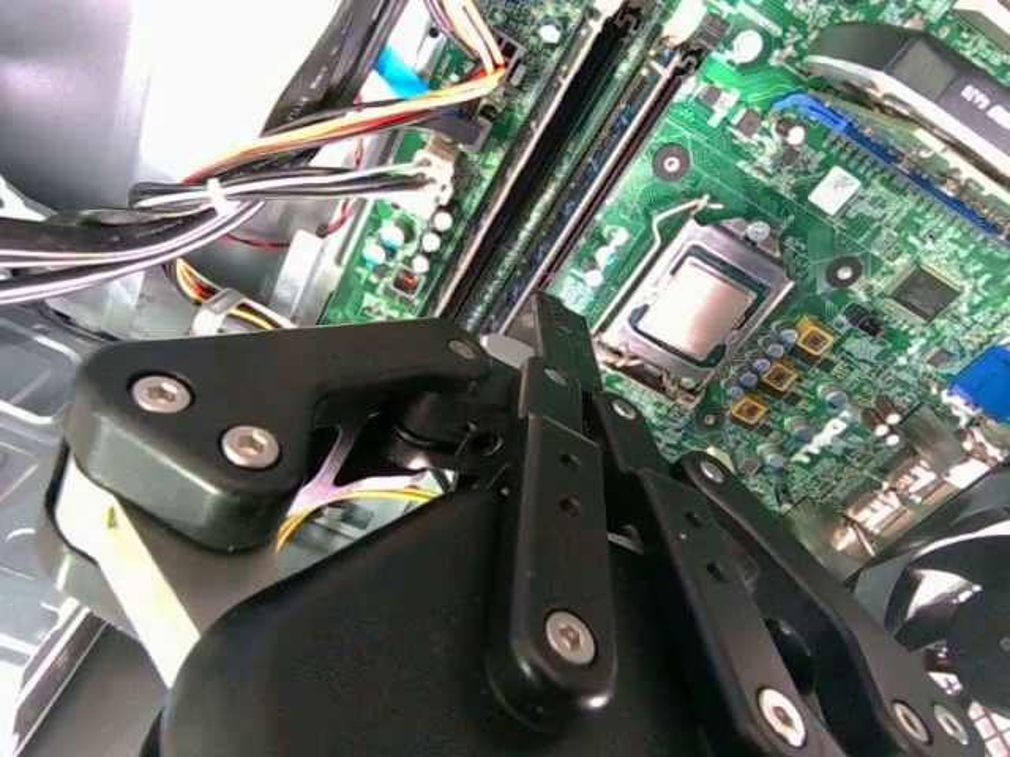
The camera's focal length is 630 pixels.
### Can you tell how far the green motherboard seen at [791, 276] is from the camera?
22.1 cm

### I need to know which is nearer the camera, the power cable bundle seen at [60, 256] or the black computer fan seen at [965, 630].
The power cable bundle

